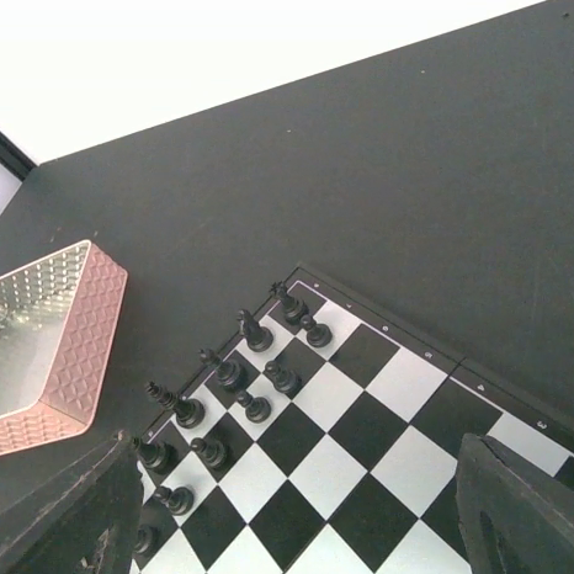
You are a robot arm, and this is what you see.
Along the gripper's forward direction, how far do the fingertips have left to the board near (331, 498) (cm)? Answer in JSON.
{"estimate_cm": 10}

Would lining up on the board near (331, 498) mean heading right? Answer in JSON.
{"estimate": true}

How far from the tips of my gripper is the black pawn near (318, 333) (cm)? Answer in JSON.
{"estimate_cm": 20}

